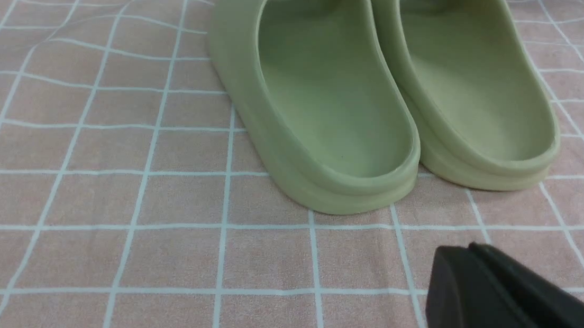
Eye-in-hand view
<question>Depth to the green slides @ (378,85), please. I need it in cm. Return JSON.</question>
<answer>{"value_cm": 29.5}</answer>
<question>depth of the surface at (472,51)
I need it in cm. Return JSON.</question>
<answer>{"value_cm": 35.6}</answer>
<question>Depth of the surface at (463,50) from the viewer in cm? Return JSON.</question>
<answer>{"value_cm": 36.0}</answer>
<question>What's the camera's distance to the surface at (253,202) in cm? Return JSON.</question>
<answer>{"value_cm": 26.8}</answer>
